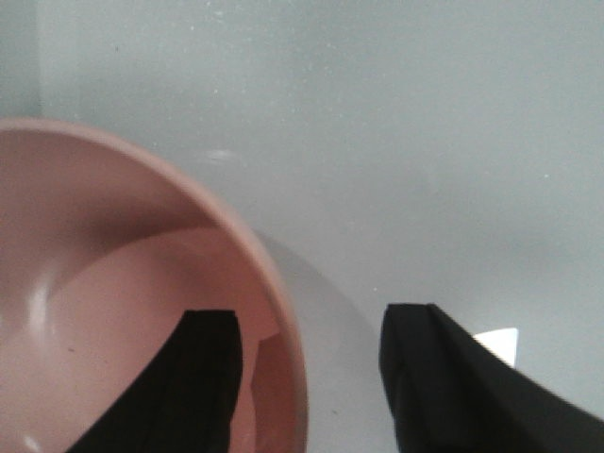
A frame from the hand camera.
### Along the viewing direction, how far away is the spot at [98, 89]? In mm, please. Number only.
161

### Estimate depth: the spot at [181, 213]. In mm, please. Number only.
146

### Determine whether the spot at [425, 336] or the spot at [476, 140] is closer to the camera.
spot at [425, 336]

